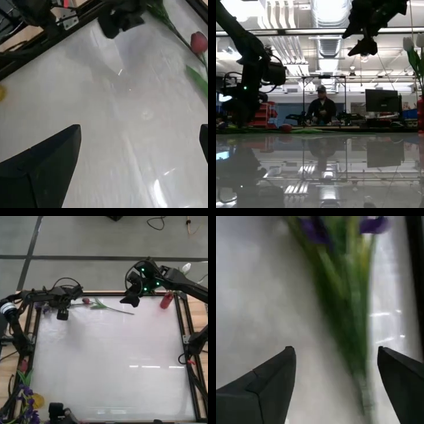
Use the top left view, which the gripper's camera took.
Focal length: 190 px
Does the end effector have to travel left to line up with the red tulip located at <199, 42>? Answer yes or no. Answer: No.
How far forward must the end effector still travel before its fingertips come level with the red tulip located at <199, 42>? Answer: The red tulip located at <199, 42> is 303 millimetres ahead.
